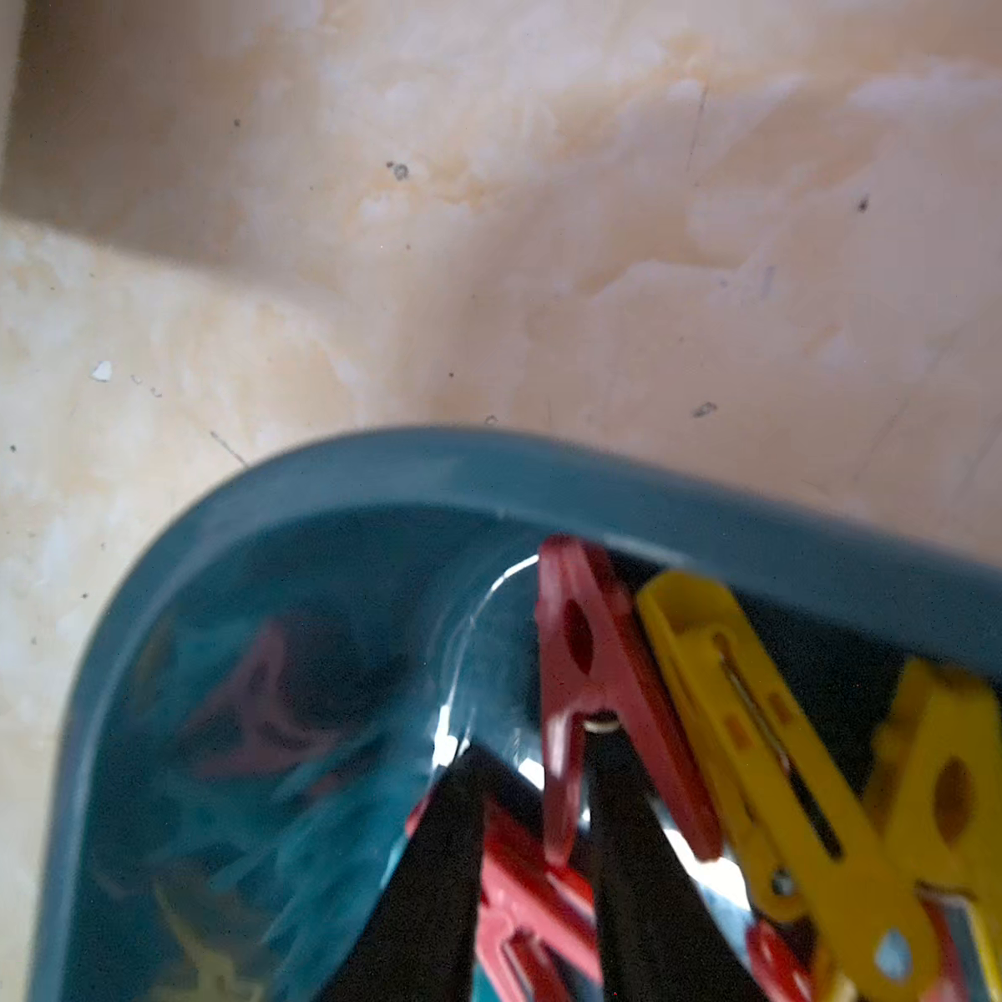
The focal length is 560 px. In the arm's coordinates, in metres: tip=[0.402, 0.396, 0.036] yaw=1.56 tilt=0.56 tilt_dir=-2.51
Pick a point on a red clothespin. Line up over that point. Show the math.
Red clothespin: at (581, 642)
Spot straight below the gripper: (565, 799)
Error right in the picture ~ 0.004 m
Error up in the picture ~ 0.028 m
Picture right, in the arm's axes = (cos(yaw), sin(yaw)) = (cos(1.56), sin(1.56)) = (0.011, 1.000)
Picture up, in the arm's axes = (-sin(yaw), cos(yaw)) = (-1.000, 0.011)
Move = error right * picture right + error up * picture up = 0.004 * (0.011, 1.000) + 0.028 * (-1.000, 0.011) = (-0.028, 0.004) m
New position = tip + move = (0.402, 0.396) + (-0.028, 0.004) = (0.374, 0.400) m
Distance to move = sqrt((-0.028)**2 + 0.004**2) = 0.028 m
Lined up before the move (within 0.02 m)? 0.028 >= 0.02, so no
